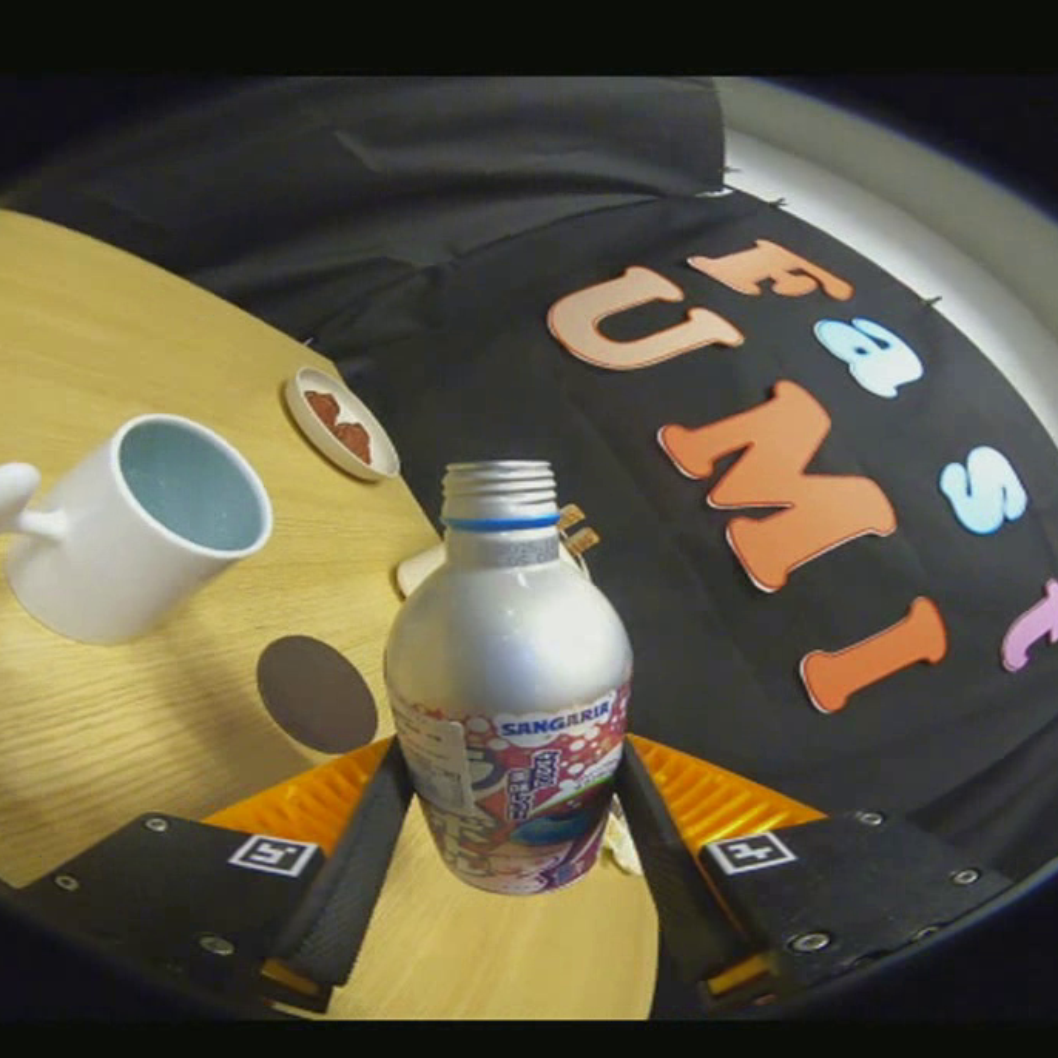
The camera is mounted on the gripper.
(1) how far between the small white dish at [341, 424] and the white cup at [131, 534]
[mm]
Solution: ~465 mm
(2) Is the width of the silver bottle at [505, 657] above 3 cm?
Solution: yes
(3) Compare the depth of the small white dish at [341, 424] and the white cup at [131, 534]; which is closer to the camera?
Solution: the white cup
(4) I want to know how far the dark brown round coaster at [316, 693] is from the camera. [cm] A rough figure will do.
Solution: ~28 cm
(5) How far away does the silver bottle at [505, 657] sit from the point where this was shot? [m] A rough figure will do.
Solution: ~0.10 m
